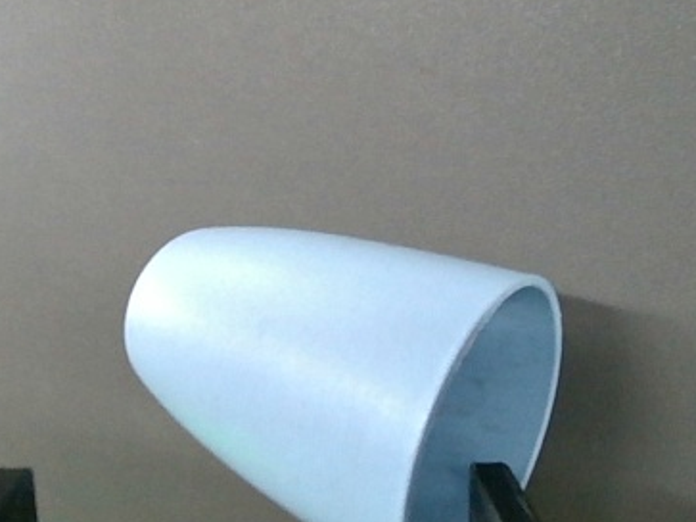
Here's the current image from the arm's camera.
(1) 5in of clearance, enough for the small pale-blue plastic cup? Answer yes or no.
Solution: yes
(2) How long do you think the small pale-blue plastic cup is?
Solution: roughly 4.3in
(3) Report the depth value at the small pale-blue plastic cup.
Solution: roughly 5.7in
